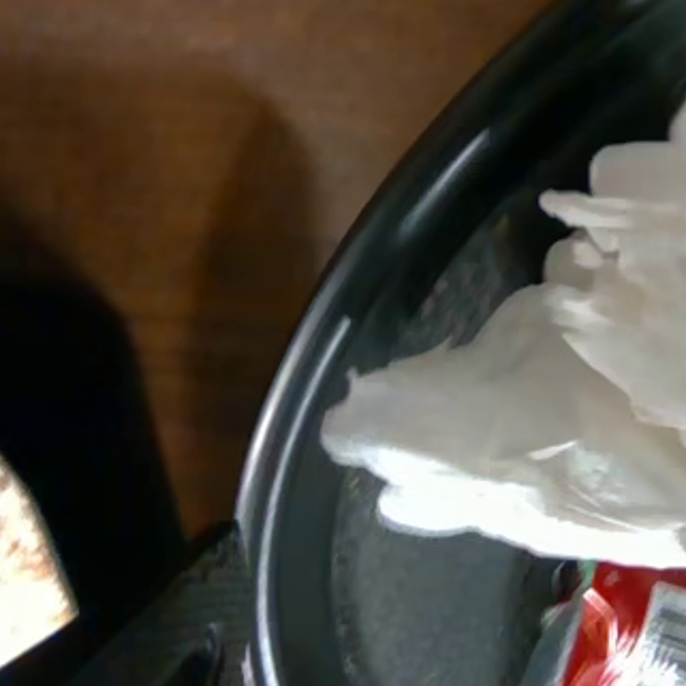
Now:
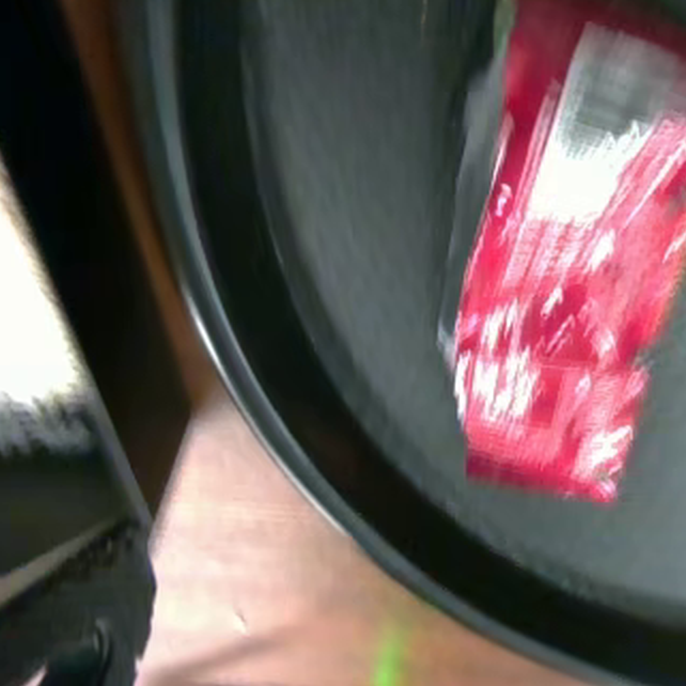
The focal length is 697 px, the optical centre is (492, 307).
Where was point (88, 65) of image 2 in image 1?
[179, 508]
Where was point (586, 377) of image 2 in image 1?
out of view
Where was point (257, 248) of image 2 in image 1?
[322, 657]
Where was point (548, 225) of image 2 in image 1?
out of view
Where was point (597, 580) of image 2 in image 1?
out of view
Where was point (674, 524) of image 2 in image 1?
out of view
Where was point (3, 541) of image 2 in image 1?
out of view
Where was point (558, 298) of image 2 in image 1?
out of view
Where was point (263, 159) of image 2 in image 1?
[336, 591]
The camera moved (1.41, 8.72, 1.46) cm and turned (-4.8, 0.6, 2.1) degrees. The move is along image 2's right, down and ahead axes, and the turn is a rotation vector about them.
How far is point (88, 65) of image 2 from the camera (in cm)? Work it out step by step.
Same point in image 1: (179, 508)
Lens distortion: small
Corrected for the turn = (179, 508) rotated by (4.8, -0.6, -2.1) degrees = (183, 458)
Parallax in y = 458 - 65 = 393 px
Pixels from centre = 458 - 307 = 151 px
Depth = (focal length * move down - pixels from centre * move ahead) / parallax = (697 * 8.72 - 151 * 1.46) / 393 = (6077.84 - 220.46) / 393 = 5857.38 / 393 = 14.9 cm
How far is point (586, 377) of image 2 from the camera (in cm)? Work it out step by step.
Same point in image 1: out of view, so can't triangulate
Depth by eye ≈ 16.7 cm
